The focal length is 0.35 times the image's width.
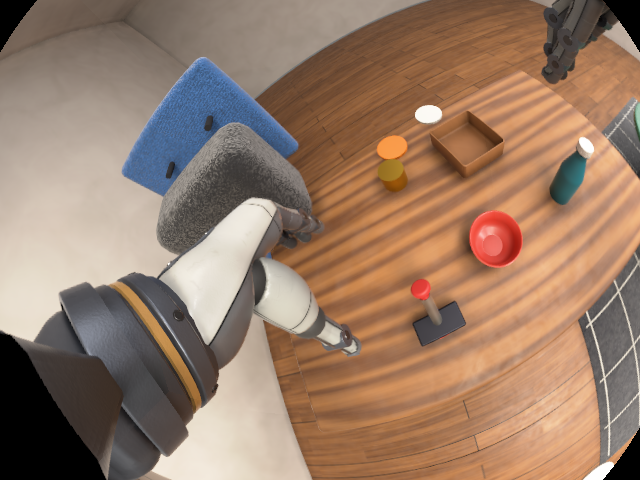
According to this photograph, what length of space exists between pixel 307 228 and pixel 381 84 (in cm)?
231.6

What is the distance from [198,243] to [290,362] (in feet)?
4.952

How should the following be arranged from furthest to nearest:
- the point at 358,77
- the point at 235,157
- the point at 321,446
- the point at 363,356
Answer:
1. the point at 358,77
2. the point at 321,446
3. the point at 363,356
4. the point at 235,157

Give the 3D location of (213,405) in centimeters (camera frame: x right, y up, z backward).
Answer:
(-56.2, -87.3, -85.8)

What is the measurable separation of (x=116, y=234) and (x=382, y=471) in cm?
202.8

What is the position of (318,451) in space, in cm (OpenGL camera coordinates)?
(-1.0, -137.9, -99.5)

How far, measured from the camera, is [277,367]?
4.536ft

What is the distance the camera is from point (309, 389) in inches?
17.86

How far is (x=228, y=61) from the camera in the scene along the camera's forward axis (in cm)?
269.1

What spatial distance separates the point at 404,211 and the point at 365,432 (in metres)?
1.255

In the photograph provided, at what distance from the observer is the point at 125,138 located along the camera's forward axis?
1.114 meters

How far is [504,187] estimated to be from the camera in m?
0.367

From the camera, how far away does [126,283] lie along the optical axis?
0.055 metres

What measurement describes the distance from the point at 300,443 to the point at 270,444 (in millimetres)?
259

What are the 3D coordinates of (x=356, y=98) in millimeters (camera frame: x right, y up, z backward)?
(365, 1413, -1906)

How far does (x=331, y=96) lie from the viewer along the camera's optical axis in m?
2.137

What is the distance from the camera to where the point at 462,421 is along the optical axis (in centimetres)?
70.3

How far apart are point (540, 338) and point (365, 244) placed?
0.444 m

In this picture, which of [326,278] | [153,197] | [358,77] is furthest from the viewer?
[358,77]

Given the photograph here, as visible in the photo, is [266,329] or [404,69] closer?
[266,329]

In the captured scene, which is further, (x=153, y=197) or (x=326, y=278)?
(x=153, y=197)

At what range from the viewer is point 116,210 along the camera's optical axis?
0.913 metres
